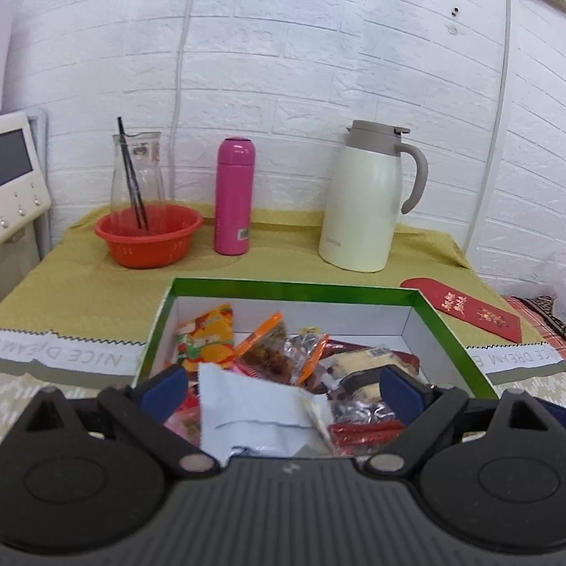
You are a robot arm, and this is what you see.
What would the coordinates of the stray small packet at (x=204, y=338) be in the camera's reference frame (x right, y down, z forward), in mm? [-89, 48, 311]
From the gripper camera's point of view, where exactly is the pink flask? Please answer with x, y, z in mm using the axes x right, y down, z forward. [-92, -220, 479]
